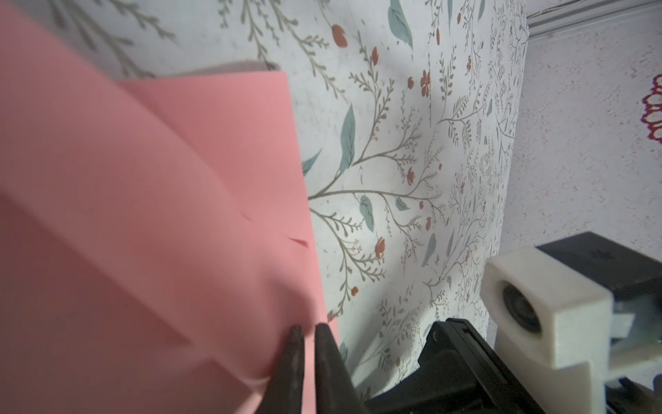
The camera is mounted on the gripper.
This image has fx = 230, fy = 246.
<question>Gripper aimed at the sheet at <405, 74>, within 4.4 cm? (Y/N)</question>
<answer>N</answer>
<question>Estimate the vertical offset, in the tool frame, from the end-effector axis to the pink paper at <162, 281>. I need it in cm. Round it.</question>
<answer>Moving 4 cm up aligns it.</answer>
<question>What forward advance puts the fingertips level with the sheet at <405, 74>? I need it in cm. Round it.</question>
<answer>Approximately 9 cm.</answer>
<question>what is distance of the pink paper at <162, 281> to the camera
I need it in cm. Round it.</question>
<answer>About 6 cm.</answer>
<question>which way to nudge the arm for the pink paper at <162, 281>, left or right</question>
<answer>The pink paper at <162, 281>? left.</answer>
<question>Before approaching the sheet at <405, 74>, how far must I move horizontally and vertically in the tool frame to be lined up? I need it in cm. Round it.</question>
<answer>You'd move 6 cm right and 9 cm up.</answer>
